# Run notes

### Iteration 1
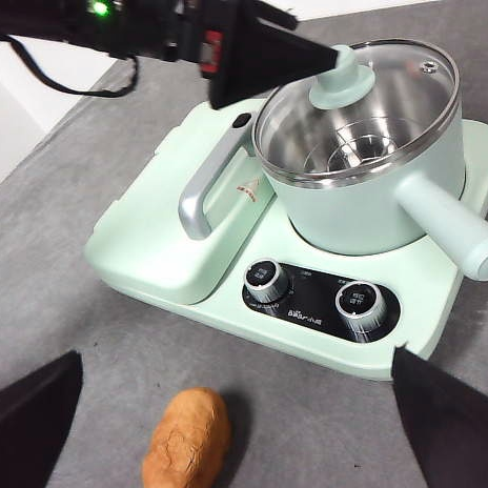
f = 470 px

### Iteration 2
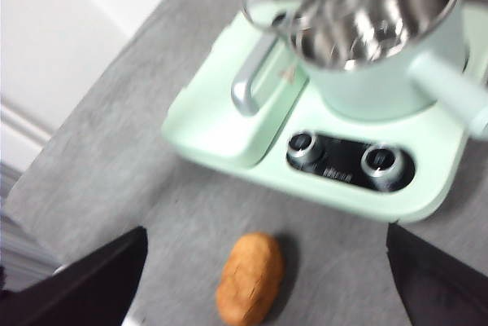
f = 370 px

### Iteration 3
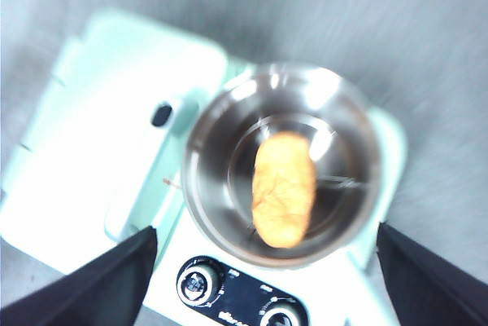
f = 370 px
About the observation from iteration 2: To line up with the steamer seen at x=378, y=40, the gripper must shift right.
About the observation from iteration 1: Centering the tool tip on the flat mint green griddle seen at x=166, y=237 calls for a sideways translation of 6.7 centimeters left.
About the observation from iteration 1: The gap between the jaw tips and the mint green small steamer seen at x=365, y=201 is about 23.7 centimeters.
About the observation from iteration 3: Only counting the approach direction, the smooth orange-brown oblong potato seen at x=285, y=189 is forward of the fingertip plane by 14.3 centimeters.
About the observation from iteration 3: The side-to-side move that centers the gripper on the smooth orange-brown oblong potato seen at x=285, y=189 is 1.3 centimeters right.
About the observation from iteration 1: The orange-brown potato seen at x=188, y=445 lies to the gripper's left.
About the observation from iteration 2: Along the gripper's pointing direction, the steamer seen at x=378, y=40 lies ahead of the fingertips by 26.0 centimeters.
